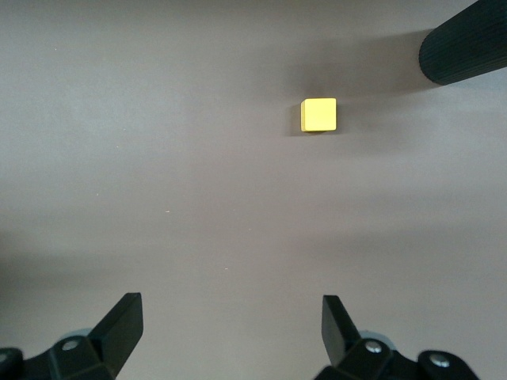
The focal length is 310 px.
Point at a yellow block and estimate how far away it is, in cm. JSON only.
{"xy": [318, 111], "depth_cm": 48.2}
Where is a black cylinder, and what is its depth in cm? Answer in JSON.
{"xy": [467, 47], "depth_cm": 39.7}
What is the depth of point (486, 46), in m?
0.366
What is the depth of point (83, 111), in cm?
53.5
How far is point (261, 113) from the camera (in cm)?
53.4
